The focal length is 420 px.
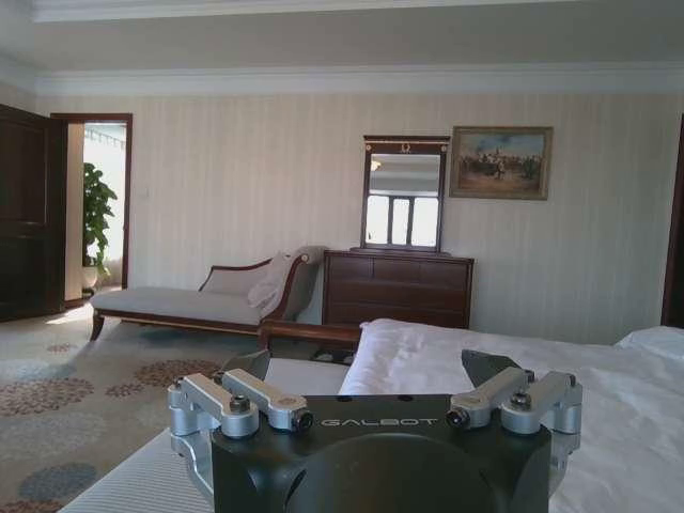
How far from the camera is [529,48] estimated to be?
3.192 meters

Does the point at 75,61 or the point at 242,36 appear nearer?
the point at 242,36

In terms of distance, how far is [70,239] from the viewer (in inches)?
179.58

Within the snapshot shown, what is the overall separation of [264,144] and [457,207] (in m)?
1.863

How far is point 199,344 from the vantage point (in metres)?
3.532

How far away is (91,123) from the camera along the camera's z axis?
428.2 cm

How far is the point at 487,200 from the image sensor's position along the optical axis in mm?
3622

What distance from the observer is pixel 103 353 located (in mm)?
3171

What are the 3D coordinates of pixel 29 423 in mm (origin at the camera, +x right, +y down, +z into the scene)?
(-1529, 782, 2027)

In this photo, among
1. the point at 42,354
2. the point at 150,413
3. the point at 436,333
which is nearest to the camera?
the point at 436,333

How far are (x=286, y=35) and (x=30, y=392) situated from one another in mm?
2908

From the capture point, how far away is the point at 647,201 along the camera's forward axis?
3411 millimetres

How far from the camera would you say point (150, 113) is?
13.498 ft

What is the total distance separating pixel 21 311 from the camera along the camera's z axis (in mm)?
4068

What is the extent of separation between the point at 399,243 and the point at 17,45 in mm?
3686

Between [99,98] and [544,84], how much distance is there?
13.744 ft

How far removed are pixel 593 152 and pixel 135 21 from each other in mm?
3705

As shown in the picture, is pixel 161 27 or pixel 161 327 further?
pixel 161 327

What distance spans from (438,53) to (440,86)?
32.2 cm

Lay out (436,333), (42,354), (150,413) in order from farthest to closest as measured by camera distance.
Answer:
(42,354)
(150,413)
(436,333)

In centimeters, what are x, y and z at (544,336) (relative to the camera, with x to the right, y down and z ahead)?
(169.9, 62.5, 356.7)

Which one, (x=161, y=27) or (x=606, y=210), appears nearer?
(x=161, y=27)

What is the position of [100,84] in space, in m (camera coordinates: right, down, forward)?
(-2.434, -1.777, 4.172)
